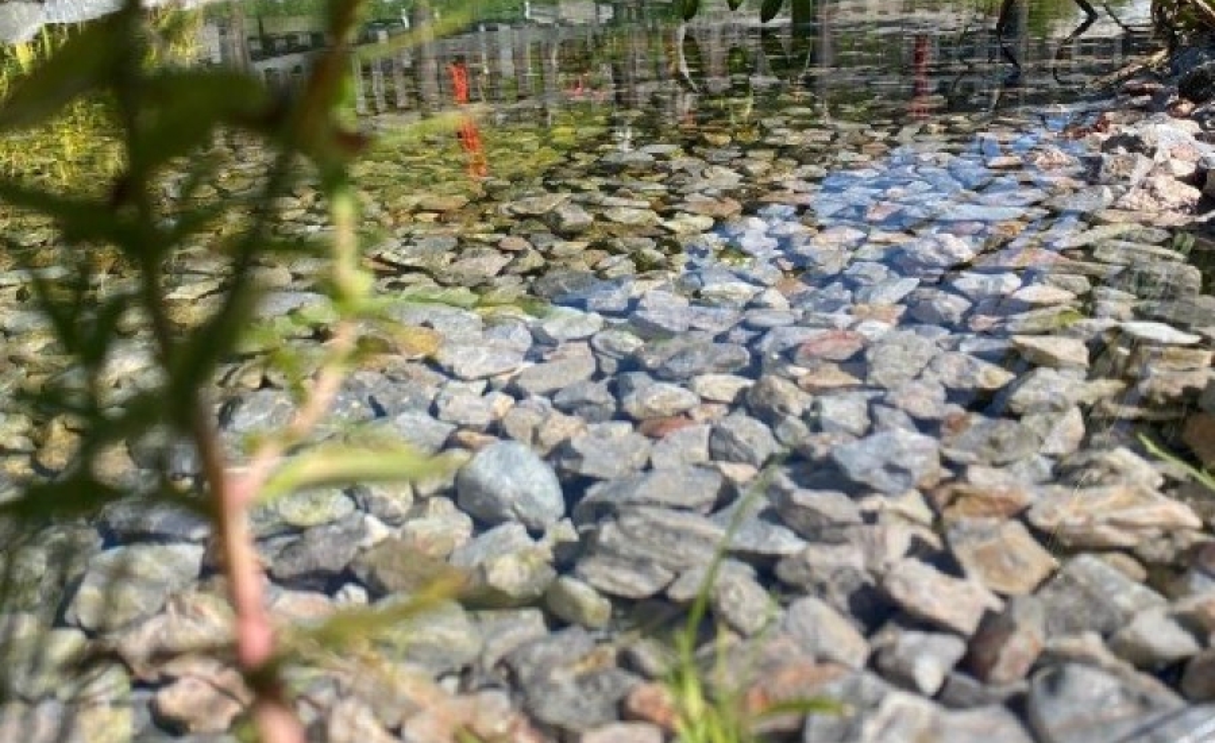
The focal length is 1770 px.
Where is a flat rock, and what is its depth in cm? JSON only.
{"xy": [1109, 515], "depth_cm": 122.9}
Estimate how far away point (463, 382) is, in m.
1.58
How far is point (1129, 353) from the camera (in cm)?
153.7
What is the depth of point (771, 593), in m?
1.16
